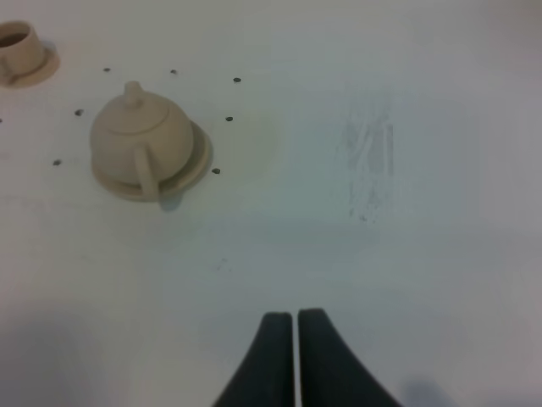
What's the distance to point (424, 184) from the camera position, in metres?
About 0.466 metres.
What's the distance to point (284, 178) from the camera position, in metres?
About 0.476 metres.
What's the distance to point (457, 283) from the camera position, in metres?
About 0.403 metres.
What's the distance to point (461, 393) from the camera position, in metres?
About 0.349 metres.
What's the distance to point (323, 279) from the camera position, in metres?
About 0.408 metres.
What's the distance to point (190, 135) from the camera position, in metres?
About 0.476 metres.
